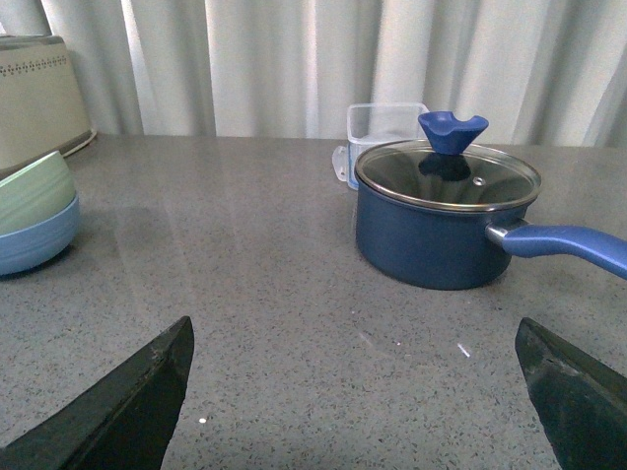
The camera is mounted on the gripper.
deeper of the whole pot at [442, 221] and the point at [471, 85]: the point at [471, 85]
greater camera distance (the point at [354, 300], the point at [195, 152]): the point at [195, 152]
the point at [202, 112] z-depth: 0.80 metres
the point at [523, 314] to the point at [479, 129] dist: 0.16 metres
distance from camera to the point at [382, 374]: 0.28 metres
